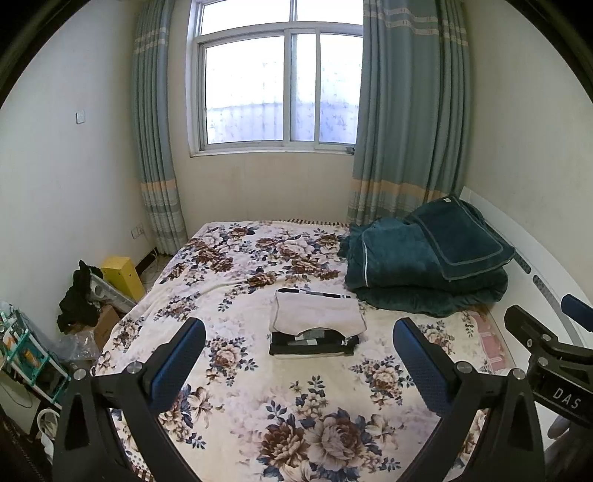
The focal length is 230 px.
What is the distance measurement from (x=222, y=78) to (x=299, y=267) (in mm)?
1441

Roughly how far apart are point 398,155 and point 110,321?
2.025m

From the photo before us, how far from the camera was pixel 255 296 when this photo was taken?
0.861 m

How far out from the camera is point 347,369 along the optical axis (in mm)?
599

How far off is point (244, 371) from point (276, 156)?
4.054ft

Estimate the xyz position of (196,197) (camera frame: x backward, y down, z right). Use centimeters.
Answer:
(-157.4, -40.0, -77.7)

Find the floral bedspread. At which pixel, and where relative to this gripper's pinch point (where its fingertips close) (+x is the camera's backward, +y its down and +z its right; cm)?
(297, 415), offset (-34.3, 39.2, -0.4)

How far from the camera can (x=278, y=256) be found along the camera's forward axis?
3.562 feet

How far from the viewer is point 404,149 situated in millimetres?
1175

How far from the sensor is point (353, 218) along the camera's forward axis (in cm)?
144.1

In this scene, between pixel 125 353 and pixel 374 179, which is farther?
pixel 374 179

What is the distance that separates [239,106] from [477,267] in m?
1.689

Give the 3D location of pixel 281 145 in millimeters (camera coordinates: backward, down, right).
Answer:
(-1440, -715, -121)

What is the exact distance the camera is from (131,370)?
0.068 metres

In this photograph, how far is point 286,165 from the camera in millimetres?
1389

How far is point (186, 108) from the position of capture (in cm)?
121.9

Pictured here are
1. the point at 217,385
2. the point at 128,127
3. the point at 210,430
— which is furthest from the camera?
the point at 128,127

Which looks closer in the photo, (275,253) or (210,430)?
(210,430)
